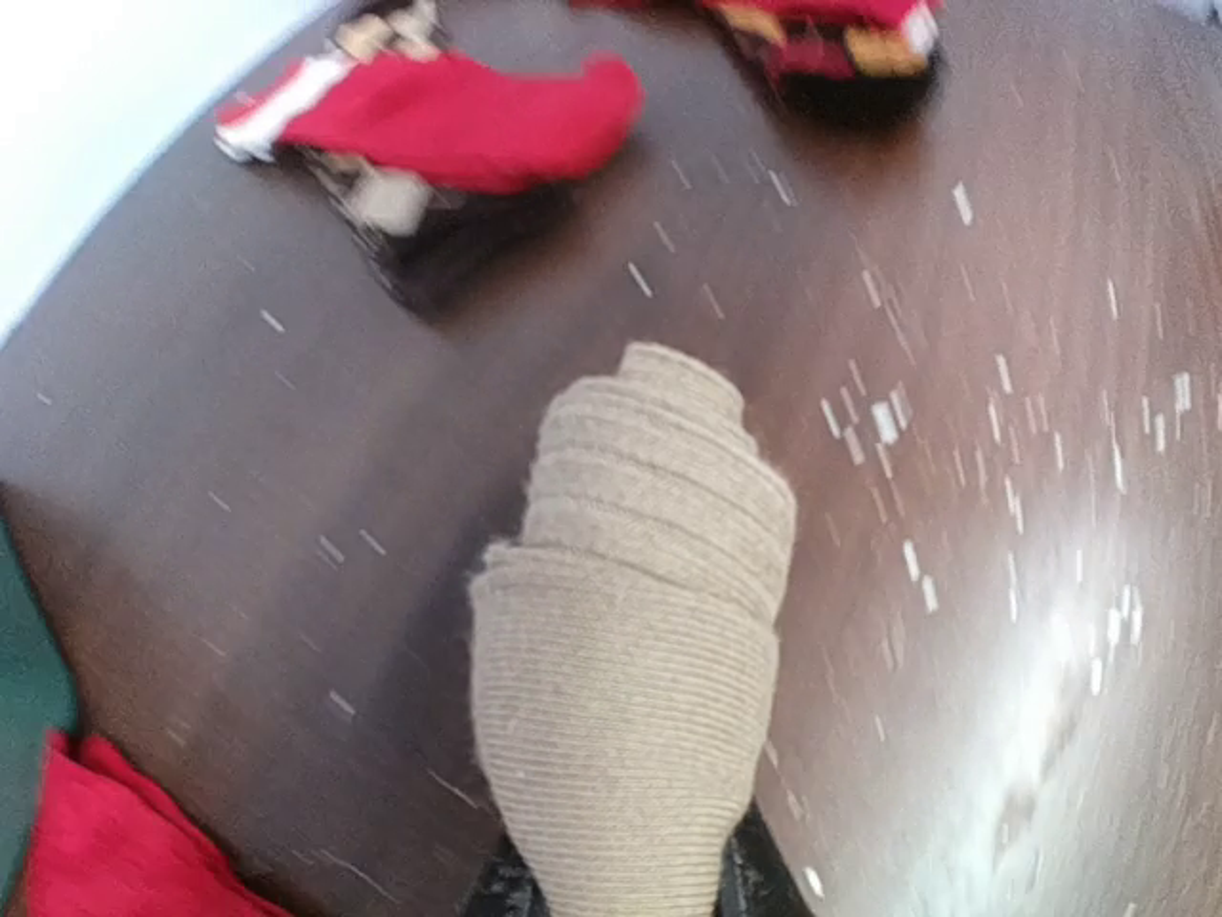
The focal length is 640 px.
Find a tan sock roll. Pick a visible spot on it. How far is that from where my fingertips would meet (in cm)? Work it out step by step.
Where the fingertips would meet: at (634, 805), depth ≈ 9.3 cm
Tan sock roll: at (640, 633), depth ≈ 7.5 cm
Ahead = object depth - fingertip depth = 7.5 - 9.3 = -1.8 cm
Right of the fingertips ≈ 0.0 cm
Down from the fingertips ≈ -3.4 cm
Total distance = √(ahead² + right² + down²) = √((-1.8)² + 0.0² + (-3.4)²) = 3.8 cm
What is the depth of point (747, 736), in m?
0.080
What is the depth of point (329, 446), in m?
0.199
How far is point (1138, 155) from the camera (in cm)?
20.5
